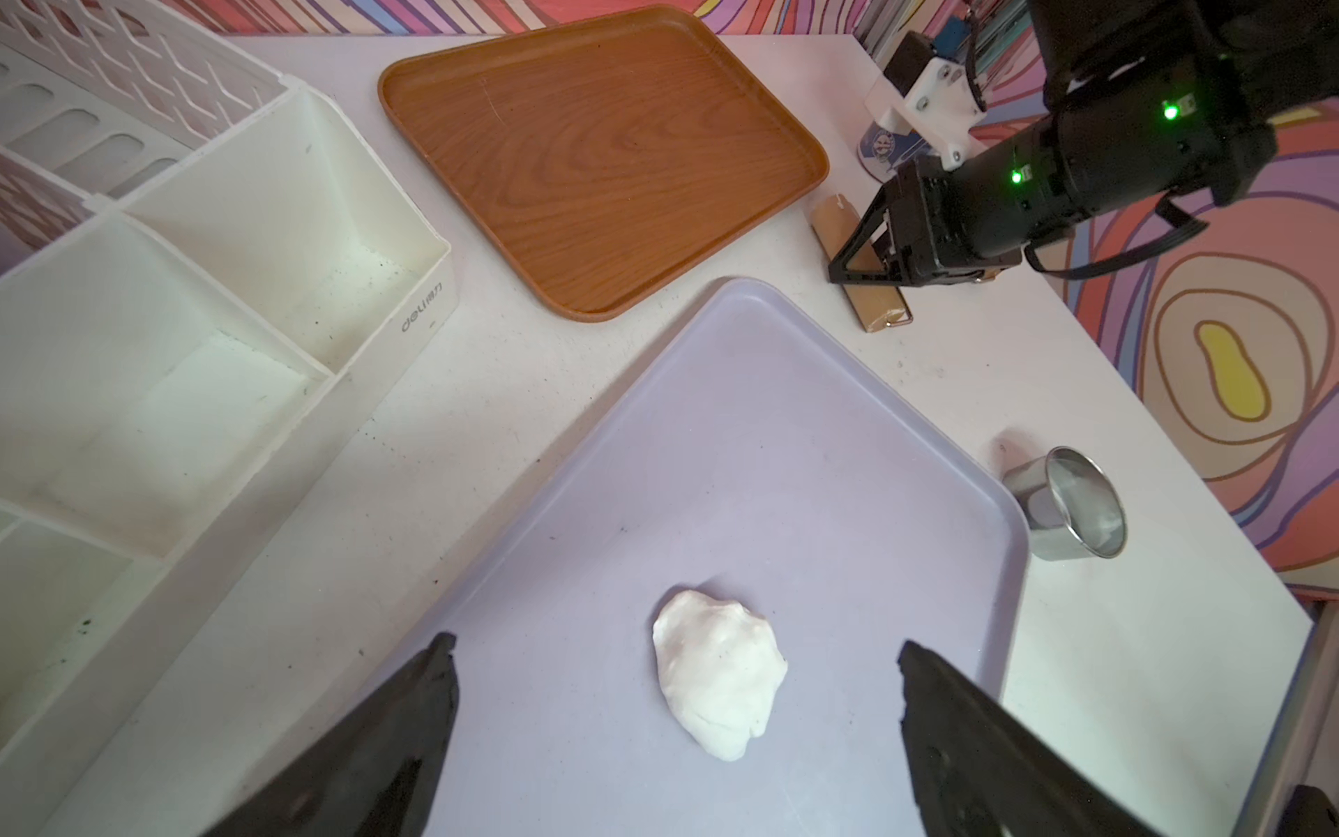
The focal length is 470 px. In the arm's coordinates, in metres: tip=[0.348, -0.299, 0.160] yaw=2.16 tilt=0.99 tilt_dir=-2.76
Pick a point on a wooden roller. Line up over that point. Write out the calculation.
Wooden roller: at (872, 310)
Going straight down, the gripper lands at: (577, 677)
Gap right in the picture ~ 0.200 m
Gap up in the picture ~ 0.231 m
Picture right, in the arm's axes = (cos(yaw), sin(yaw)) = (cos(2.16), sin(2.16)) = (-0.556, 0.831)
Picture up, in the arm's axes = (-sin(yaw), cos(yaw)) = (-0.831, -0.556)
Move = gap right * picture right + gap up * picture up = 0.200 * (-0.556, 0.831) + 0.231 * (-0.831, -0.556) = (-0.303, 0.038) m
New position = tip + move = (0.348, -0.299) + (-0.303, 0.038) = (0.045, -0.261) m
Distance to move = sqrt((-0.303)**2 + 0.038**2) = 0.305 m
Lined up before moving (within 0.02 m)? 0.305 >= 0.02, so no
